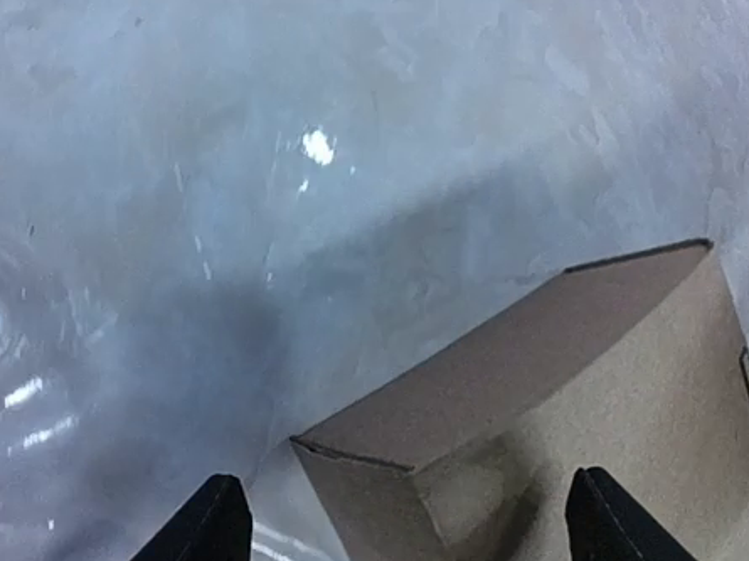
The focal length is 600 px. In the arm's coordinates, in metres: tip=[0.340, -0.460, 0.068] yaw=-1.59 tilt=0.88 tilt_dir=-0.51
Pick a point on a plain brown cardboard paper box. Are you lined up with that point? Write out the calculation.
Plain brown cardboard paper box: pixel (616, 369)
Spot straight below the gripper: (397, 498)
Offset right in the picture ≈ 0.051 m
Offset up in the picture ≈ 0.022 m
Picture right, in the arm's axes = (cos(yaw), sin(yaw)) = (cos(-1.59), sin(-1.59)) = (-0.019, -1.000)
Picture up, in the arm's axes = (-sin(yaw), cos(yaw)) = (1.000, -0.019)
Move = offset right × picture right + offset up × picture up = 0.051 × (-0.019, -1.000) + 0.022 × (1.000, -0.019) = (0.021, -0.051) m
New position = tip + move = (0.340, -0.460) + (0.021, -0.051) = (0.361, -0.511) m
Length of the move = √(0.021² + (-0.051)²) = 0.055 m
Lined up (within 0.02 m)? 0.055 ≥ 0.02, so no
